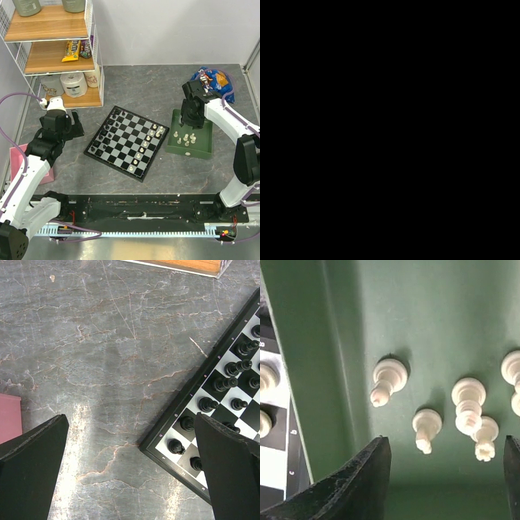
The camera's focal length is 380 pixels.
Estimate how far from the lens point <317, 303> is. about 20.1 centimetres
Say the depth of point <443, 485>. about 25.4 centimetres
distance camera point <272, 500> about 26.8 centimetres
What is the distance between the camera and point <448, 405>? about 22.8 centimetres
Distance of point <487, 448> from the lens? about 20.5 centimetres
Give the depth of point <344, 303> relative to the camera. about 21.2 centimetres
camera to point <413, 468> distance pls about 25.3 centimetres
